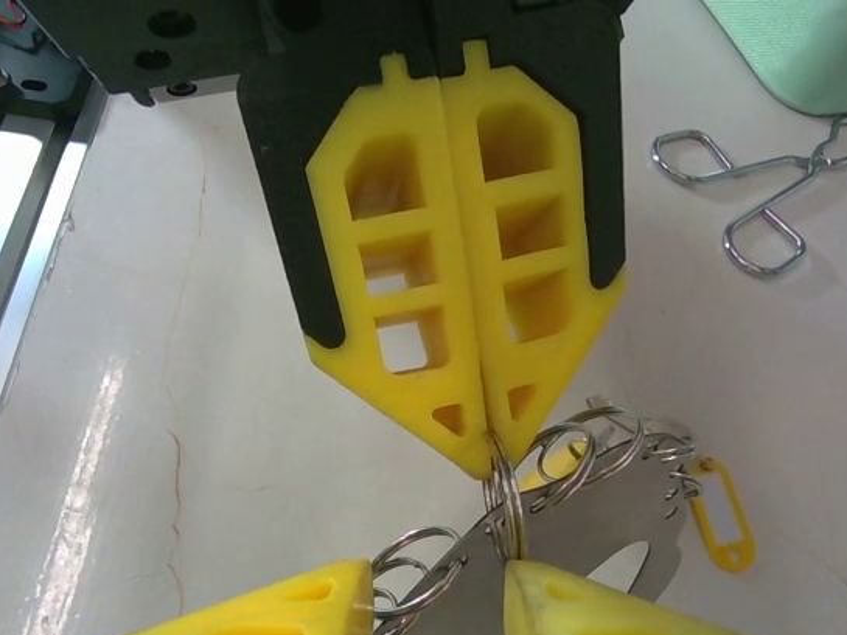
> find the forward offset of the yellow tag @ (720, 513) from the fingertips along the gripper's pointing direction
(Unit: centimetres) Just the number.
13.9
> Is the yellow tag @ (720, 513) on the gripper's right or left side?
right
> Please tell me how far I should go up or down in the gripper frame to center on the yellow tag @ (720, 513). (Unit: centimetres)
down 9.9
